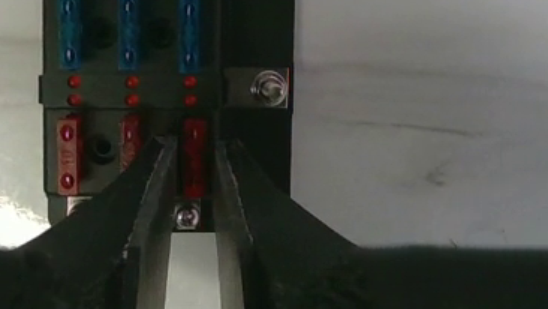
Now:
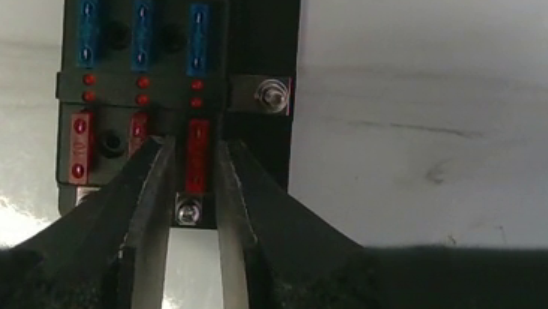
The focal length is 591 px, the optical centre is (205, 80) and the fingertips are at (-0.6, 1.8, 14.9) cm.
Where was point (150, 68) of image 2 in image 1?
[139, 66]
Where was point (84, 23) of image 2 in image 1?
[65, 21]
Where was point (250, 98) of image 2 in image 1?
[247, 92]
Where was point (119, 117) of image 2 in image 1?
[108, 121]
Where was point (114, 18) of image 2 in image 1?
[98, 15]
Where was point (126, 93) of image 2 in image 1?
[115, 94]
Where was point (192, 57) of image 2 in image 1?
[184, 53]
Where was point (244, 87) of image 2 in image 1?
[240, 81]
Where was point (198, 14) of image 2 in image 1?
[188, 6]
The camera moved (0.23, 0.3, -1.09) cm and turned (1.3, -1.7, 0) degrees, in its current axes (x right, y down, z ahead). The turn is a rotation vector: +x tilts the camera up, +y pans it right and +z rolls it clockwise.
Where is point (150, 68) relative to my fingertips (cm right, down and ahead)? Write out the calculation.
In image 1: (139, 66)
Lens distortion: small
With the camera's turn undone = (139, 66) rotated by (-1.3, 1.7, 0) degrees = (157, 79)
Disparity in y = 79 − 68 = 11 px
Pixels from centre = 79 − 80 = -1 px
Depth = (focal length × move down − pixels from centre × move ahead) / disparity = (591 × 0.3 − (-1) × (-1.09)) / 11 = (177.3 − 1.09) / 11 = 176.21 / 11 = 16.0 cm
Right of the camera = (x − centre x) × depth / focal length = (150 − 205) × 16.0 / 591 = -1.5 cm
Down from the camera = (y − centre y) × depth / focal length = (68 − 80) × 16.0 / 591 = -0.3 cm
Offset = (right, down, depth) − fingertips = (-1.5, -0.3, 16.0) − (-0.6, 1.8, 14.9) = (-0.9, -2.1, 1.1) cm
Between the fingers? no
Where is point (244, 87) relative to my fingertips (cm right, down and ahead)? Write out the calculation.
In image 1: (240, 81)
Lens distortion: small, but the parallax is too slight for a reliable depth
Depth ≈ 17.5 cm
Right of the camera = (x − centre x) × depth / focal length = (244 − 205) × 17.5 / 591 = 1.2 cm
Down from the camera = (y − centre y) × depth / focal length = (87 − 80) × 17.5 / 591 = 0.2 cm
Offset = (right, down, depth) − fingertips = (1.2, 0.2, 17.5) − (-0.6, 1.8, 14.9) = (1.8, -1.6, 2.6) cm
Between the fingers? no
